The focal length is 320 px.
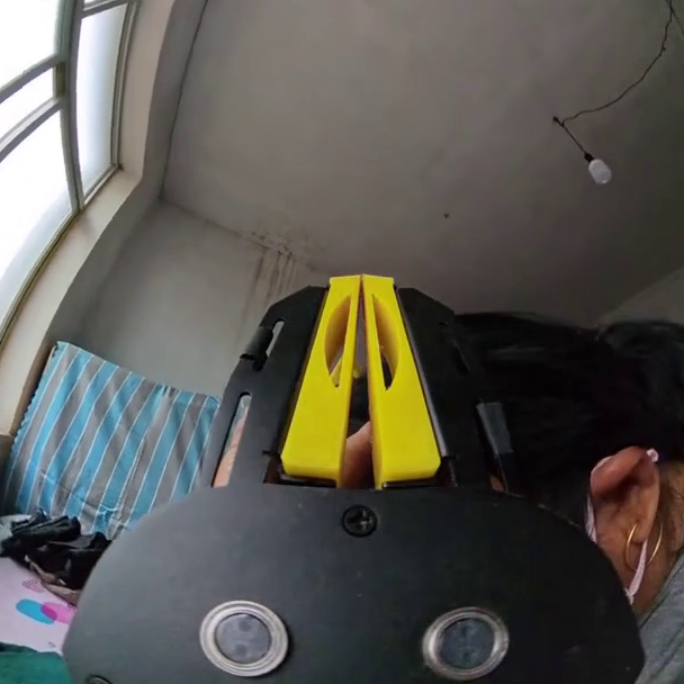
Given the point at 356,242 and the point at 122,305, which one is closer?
the point at 122,305

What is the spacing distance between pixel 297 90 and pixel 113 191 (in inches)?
61.18

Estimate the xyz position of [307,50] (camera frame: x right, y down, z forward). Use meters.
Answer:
(-0.236, -1.784, 1.411)

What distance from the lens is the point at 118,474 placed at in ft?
4.522

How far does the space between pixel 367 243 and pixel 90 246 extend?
2.233 meters

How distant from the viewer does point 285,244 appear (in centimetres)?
292.2

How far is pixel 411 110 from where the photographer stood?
169.3cm

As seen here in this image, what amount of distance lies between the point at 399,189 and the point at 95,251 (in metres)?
2.278

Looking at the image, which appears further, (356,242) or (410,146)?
(356,242)

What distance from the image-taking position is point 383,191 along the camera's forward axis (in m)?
2.293

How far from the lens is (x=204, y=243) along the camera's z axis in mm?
2680

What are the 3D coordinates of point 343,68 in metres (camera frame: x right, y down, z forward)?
(-0.003, -1.695, 1.497)

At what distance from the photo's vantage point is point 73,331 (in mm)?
1703

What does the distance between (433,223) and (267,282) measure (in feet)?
5.314

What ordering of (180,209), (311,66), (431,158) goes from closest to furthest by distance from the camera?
(311,66) < (431,158) < (180,209)

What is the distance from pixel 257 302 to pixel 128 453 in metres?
1.705

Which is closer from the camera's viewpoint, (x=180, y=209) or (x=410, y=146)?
(x=410, y=146)

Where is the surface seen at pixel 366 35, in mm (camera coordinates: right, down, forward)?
(133, -1802, 1301)

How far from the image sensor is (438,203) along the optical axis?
2.300m

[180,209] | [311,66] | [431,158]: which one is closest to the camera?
[311,66]

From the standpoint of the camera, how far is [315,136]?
6.390ft

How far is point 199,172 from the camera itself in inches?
90.35

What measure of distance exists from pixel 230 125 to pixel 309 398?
2566 millimetres
